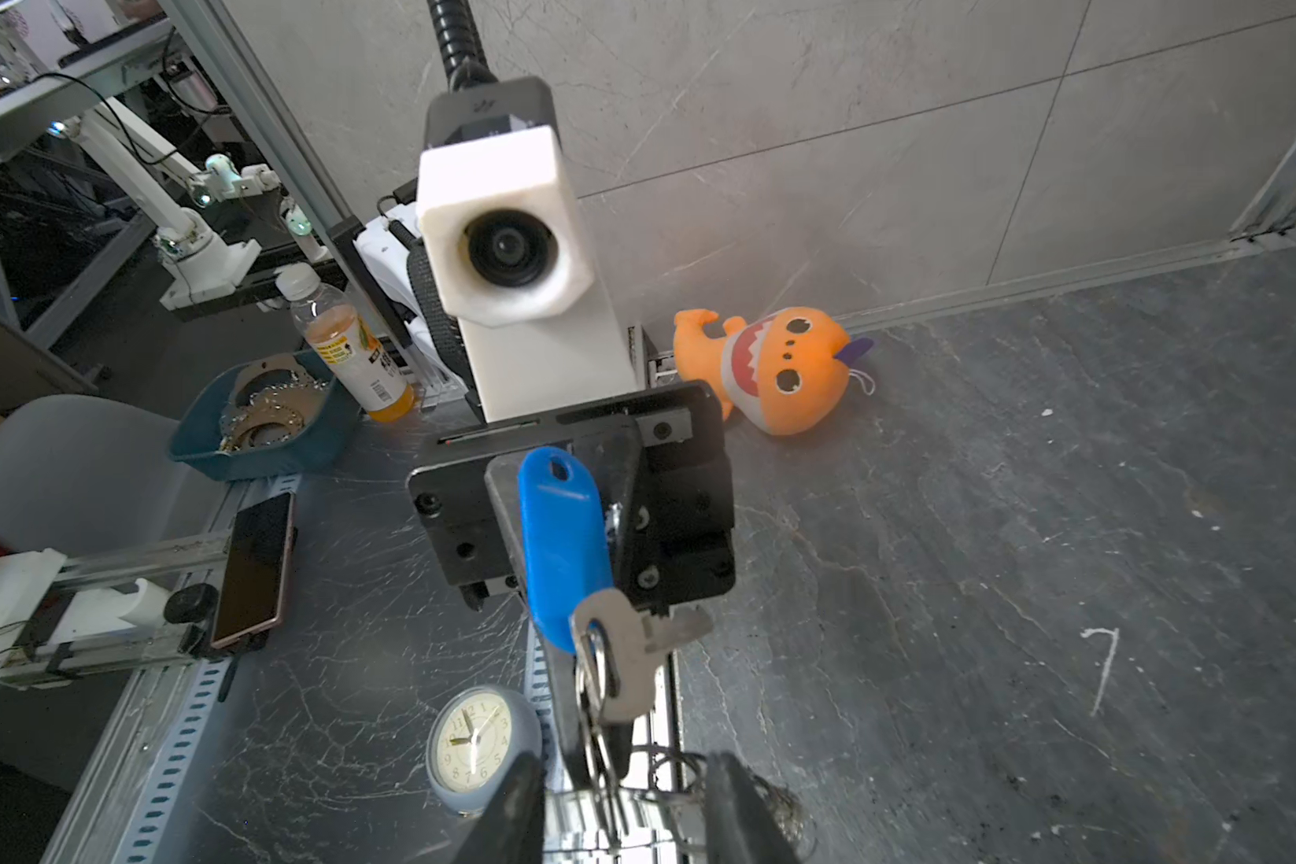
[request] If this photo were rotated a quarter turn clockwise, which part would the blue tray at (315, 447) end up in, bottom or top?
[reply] Top.
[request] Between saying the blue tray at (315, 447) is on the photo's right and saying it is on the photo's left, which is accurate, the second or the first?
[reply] The second.
